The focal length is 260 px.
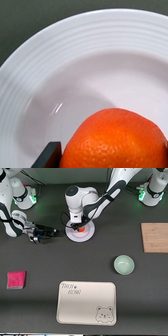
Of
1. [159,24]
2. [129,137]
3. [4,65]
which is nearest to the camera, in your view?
[129,137]

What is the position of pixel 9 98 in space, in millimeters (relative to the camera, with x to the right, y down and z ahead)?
(-56, 10, 211)

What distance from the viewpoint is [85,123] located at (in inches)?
6.37

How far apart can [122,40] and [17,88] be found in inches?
3.45

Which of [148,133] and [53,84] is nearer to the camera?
[148,133]

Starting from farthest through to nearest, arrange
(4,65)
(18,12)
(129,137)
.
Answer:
(18,12)
(4,65)
(129,137)

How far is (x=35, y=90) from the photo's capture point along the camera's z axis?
0.697 feet

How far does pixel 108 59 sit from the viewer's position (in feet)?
0.66

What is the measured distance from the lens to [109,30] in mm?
191

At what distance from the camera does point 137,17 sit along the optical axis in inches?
7.23

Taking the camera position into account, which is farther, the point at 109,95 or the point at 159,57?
the point at 109,95

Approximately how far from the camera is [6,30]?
0.23 m

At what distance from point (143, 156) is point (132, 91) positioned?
8.0 centimetres

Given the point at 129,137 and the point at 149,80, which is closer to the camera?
the point at 129,137

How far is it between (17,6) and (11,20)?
0.044 ft

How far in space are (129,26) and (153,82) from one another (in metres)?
0.05

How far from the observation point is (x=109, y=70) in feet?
0.68

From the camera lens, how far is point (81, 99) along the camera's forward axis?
0.713 feet

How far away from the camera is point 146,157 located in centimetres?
13.5

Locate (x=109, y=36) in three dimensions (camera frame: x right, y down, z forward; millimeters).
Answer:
(19, -35, 193)

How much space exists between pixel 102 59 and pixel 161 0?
7.0 centimetres

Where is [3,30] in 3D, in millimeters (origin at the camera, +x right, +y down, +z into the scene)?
(-68, -46, 234)
